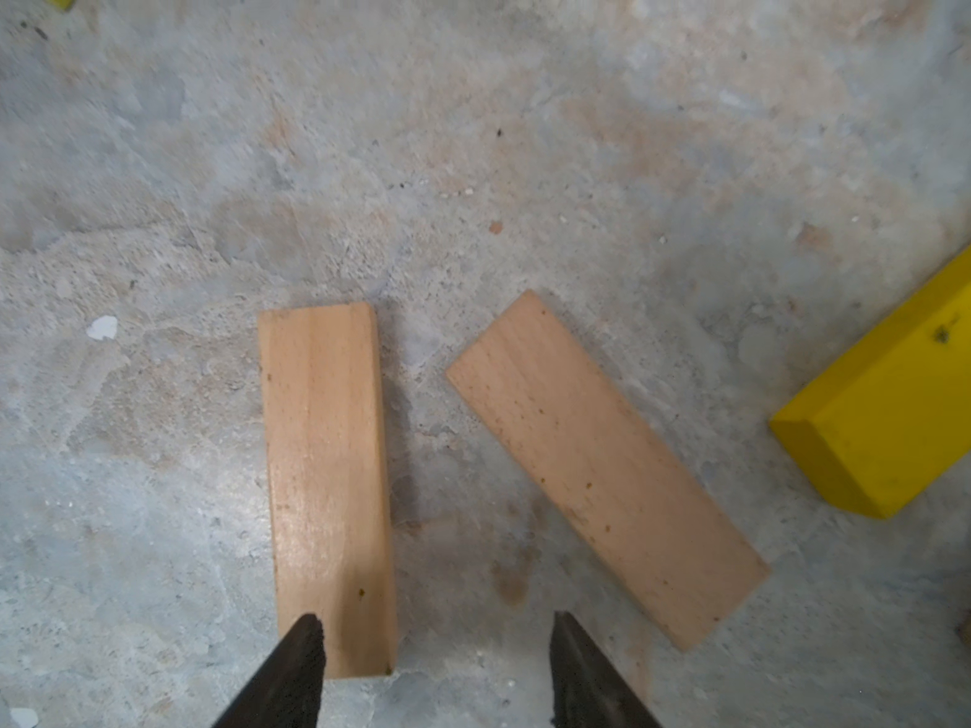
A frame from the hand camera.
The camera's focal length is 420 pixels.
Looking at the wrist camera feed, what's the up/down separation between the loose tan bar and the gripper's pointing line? Offset is 0.021 metres up.
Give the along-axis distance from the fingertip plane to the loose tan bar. 0.024 metres.
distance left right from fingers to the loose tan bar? Looks like 0.027 metres left.
